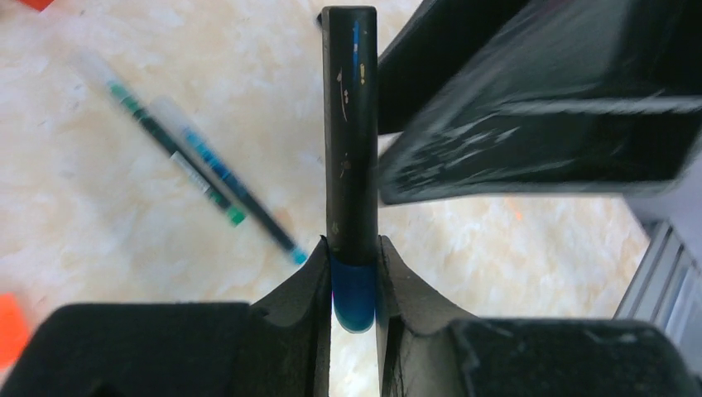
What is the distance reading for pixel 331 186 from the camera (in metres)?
0.106

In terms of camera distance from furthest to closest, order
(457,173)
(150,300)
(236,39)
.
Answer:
1. (236,39)
2. (150,300)
3. (457,173)

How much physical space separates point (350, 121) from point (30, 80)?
0.220 m

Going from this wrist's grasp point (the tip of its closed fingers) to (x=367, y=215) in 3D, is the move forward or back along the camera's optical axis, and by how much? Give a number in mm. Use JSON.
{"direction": "back", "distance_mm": 40}

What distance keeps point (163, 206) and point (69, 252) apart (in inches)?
2.02

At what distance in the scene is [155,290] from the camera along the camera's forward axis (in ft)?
0.662

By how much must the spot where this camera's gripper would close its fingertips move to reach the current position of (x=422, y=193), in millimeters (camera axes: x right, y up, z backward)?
(17, 21, 54)

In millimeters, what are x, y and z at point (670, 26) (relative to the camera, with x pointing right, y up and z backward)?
(73, 40, -83)

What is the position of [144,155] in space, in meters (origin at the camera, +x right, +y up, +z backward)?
(-0.132, 0.027, -0.220)

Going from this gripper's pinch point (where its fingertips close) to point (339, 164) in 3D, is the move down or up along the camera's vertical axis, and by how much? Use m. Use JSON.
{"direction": "up", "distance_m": 0.029}

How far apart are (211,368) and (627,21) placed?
0.107 metres

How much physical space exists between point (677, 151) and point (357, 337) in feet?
0.690

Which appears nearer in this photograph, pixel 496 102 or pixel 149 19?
pixel 496 102

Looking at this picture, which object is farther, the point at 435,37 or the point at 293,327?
the point at 435,37

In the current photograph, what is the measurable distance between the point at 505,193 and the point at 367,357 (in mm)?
190

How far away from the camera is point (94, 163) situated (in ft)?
0.677

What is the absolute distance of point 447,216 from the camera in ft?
1.058

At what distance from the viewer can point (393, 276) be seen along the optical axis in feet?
0.329

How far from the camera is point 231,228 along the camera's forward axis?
231 mm

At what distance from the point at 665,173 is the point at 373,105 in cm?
7.8

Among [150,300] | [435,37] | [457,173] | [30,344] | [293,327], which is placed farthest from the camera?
[150,300]

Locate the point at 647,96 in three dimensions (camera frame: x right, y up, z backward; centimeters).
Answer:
(7.4, 2.6, -8.9)

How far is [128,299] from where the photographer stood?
19.5cm

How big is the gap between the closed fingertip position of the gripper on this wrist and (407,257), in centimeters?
14.9

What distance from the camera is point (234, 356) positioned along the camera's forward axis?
0.134ft

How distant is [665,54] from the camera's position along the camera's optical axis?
86 millimetres

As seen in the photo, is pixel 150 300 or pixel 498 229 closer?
pixel 150 300
